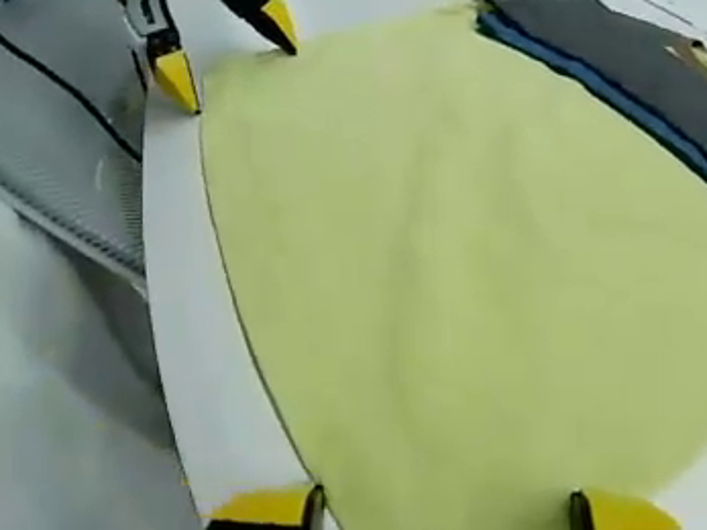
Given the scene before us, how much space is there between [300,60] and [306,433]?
25.7 cm

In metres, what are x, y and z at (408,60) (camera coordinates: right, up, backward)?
(0.032, 0.138, -0.266)

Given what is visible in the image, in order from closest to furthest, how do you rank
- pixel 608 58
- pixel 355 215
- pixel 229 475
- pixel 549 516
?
pixel 549 516 → pixel 229 475 → pixel 355 215 → pixel 608 58

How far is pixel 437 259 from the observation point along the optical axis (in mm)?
160

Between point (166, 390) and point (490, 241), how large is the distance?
138 millimetres

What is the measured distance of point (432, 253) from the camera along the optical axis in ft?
0.533

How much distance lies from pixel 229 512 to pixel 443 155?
6.77 inches

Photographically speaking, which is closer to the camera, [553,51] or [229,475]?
[229,475]

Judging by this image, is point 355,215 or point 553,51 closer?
point 355,215

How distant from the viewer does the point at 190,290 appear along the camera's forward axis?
0.176 m

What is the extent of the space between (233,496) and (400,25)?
1.097 feet

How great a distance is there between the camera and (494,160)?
0.192 metres

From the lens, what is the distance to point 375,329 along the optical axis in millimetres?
146

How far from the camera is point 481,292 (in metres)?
0.148

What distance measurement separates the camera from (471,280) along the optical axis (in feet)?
0.499

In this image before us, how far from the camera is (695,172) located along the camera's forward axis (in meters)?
0.178

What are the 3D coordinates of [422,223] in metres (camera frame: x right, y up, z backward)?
(0.028, 0.017, -0.173)
